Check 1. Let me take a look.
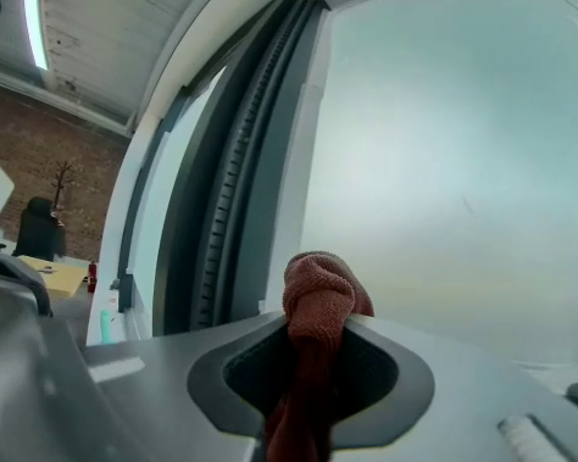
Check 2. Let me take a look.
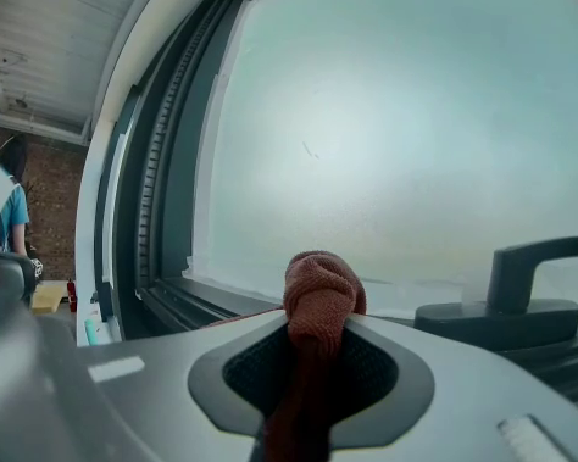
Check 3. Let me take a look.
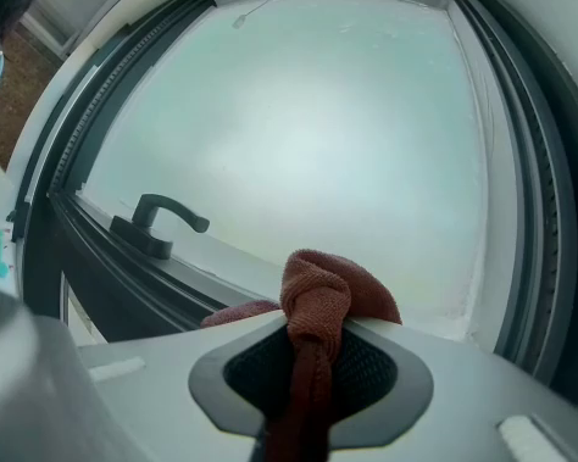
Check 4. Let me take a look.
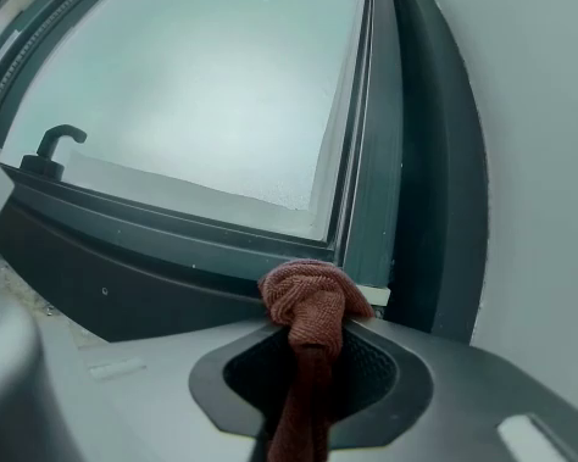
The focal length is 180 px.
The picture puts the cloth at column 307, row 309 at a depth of 8 cm.
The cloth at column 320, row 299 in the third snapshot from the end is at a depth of 9 cm.
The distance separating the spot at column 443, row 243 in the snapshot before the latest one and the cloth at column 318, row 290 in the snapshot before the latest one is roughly 15 cm.
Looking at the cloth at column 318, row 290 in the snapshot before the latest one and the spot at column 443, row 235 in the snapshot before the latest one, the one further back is the spot at column 443, row 235 in the snapshot before the latest one.
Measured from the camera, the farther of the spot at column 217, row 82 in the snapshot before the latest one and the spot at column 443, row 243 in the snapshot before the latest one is the spot at column 217, row 82 in the snapshot before the latest one.
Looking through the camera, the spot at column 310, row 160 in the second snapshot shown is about 18 cm away.
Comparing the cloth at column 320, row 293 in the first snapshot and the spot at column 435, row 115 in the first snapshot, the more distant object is the spot at column 435, row 115 in the first snapshot.
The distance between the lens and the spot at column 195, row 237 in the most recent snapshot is 12 cm.
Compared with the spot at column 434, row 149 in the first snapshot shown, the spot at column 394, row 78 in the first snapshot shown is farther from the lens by 4 cm.
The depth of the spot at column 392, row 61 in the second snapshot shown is 13 cm.
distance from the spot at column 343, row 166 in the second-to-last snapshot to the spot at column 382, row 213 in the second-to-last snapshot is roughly 6 cm
